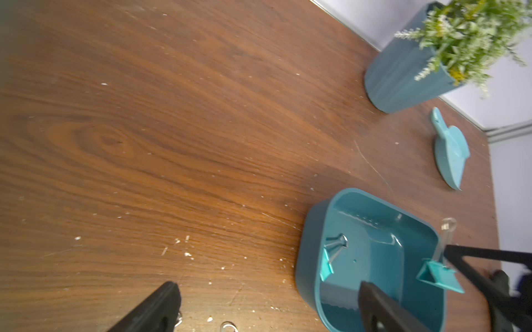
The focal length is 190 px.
[request] Where does the teal binder clip at (436,273) sit, left or right, with respect to the gripper? Answer in JSON.
[reply] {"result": "right"}
[request] How far does the TCP still need to travel forward to reach the level of the teal binder clip at (436,273) (metres)? Answer in JSON.
[reply] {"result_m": 0.089}
